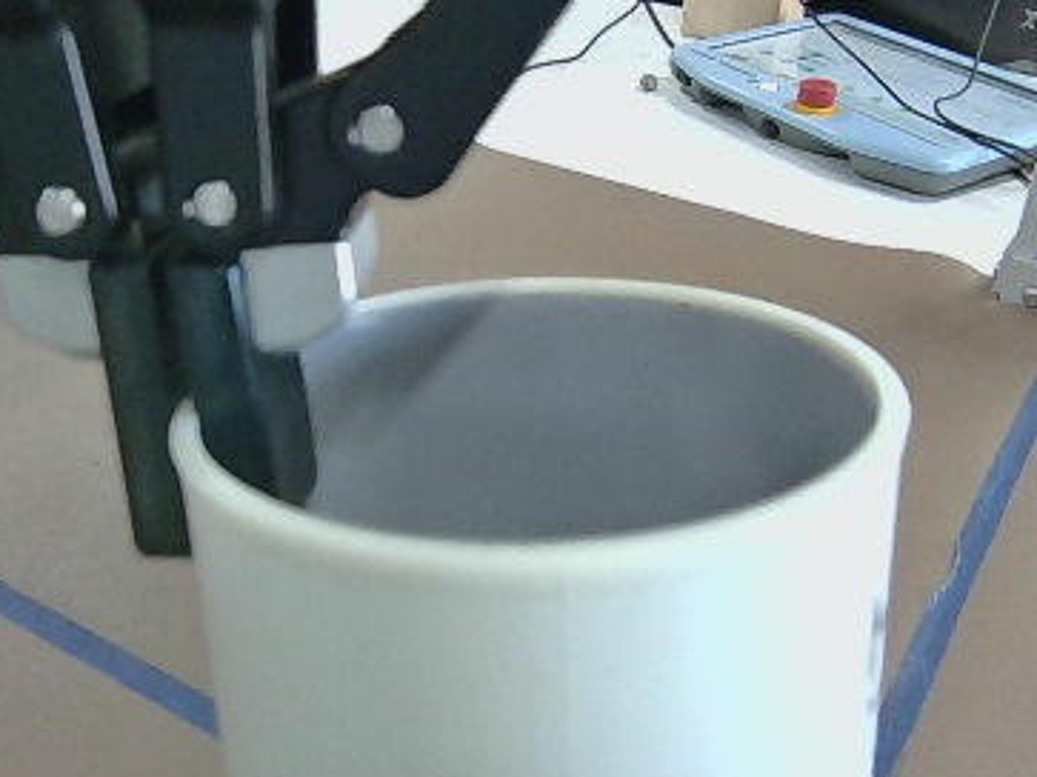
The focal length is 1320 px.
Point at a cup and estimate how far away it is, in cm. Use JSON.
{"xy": [547, 672], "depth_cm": 11.8}
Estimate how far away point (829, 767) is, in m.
0.134
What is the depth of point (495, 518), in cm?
18.1
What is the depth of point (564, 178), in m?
0.695
